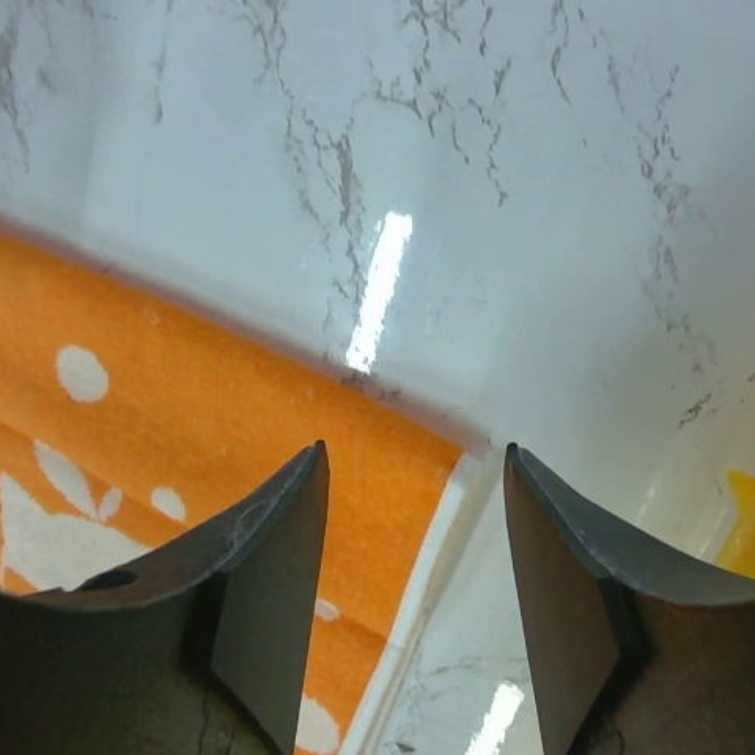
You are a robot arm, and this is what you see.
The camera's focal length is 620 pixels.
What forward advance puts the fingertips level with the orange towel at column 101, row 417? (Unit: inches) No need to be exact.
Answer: 3 in
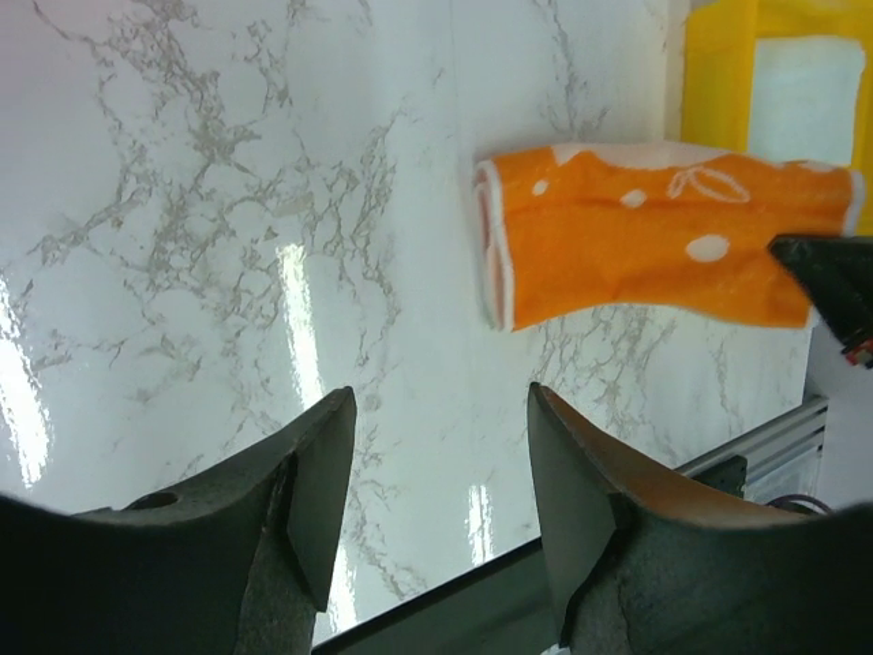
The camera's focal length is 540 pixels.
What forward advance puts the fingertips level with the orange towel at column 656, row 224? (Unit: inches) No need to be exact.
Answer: 8 in
